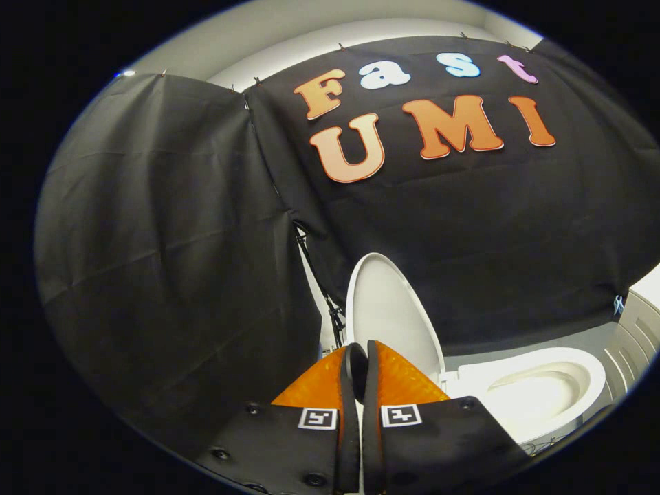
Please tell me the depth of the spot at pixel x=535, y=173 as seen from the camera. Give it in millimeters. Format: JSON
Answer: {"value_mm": 585}
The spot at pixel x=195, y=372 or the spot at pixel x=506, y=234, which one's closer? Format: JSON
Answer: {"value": "spot at pixel x=195, y=372"}
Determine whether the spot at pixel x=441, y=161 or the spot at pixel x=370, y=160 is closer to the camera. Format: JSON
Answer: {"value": "spot at pixel x=441, y=161"}
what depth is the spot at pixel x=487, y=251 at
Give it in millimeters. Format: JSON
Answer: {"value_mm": 761}
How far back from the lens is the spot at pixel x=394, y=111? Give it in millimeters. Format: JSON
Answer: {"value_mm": 776}
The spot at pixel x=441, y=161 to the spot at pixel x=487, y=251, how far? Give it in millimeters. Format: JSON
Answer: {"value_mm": 460}
